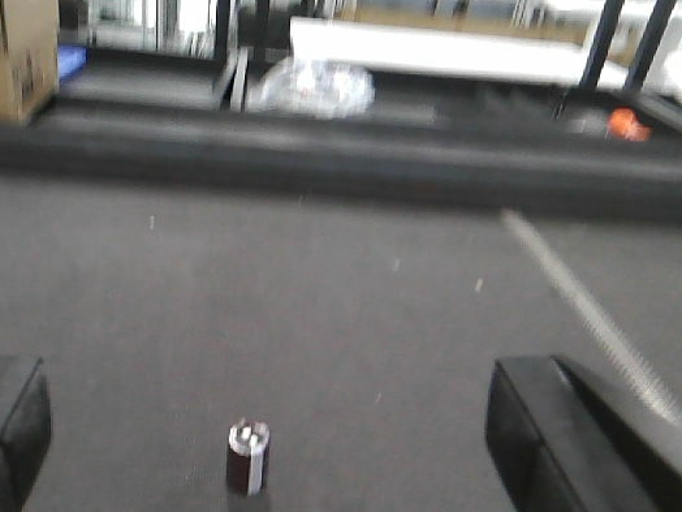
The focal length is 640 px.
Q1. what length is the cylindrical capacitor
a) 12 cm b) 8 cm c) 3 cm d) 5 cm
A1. d

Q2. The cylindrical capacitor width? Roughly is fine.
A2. 3 cm

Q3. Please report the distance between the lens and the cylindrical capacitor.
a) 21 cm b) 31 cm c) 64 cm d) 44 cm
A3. d

